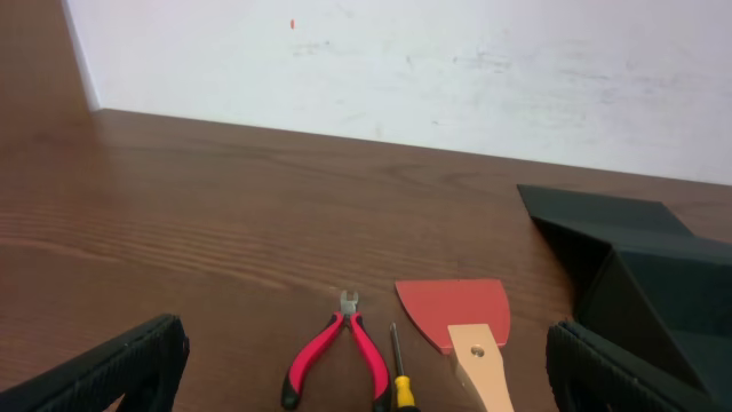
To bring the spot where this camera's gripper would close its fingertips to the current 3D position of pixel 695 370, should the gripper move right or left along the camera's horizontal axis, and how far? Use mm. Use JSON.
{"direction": "right", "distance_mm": 176}

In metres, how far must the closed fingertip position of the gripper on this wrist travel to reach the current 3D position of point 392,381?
0.192

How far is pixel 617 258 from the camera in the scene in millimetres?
271

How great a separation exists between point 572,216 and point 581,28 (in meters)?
0.254

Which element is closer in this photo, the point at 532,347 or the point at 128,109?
the point at 532,347

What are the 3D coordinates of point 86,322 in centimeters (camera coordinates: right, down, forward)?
(-22.3, 9.1, 28.9)

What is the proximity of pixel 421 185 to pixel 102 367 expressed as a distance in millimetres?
459

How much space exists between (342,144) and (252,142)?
0.471 feet

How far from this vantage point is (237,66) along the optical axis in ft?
1.988

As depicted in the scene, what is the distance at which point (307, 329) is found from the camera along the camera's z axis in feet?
0.974

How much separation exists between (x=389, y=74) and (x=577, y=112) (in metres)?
0.284

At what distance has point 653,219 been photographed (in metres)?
0.470

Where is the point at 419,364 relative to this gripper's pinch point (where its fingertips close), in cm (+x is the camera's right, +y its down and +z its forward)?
(3.8, 8.4, 18.1)

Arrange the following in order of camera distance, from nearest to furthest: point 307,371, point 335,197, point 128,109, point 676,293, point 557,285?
point 307,371 < point 676,293 < point 557,285 < point 335,197 < point 128,109

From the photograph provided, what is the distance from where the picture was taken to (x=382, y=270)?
361 millimetres

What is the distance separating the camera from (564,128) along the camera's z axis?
0.560 meters

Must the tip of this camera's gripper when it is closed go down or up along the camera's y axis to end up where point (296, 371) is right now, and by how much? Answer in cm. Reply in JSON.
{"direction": "down", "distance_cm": 7.8}

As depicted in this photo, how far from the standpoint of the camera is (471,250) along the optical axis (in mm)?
397

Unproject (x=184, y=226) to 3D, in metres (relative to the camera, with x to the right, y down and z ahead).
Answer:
(-0.199, 0.020, 0.399)

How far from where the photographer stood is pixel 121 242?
371 millimetres

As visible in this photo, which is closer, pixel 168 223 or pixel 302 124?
pixel 168 223

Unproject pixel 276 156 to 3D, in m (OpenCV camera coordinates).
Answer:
(-0.140, -0.076, 0.556)

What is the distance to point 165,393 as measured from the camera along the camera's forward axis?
87 millimetres

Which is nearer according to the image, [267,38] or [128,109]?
[267,38]

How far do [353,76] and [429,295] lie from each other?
386mm

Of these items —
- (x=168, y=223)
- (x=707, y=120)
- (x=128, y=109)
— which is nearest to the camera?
(x=168, y=223)
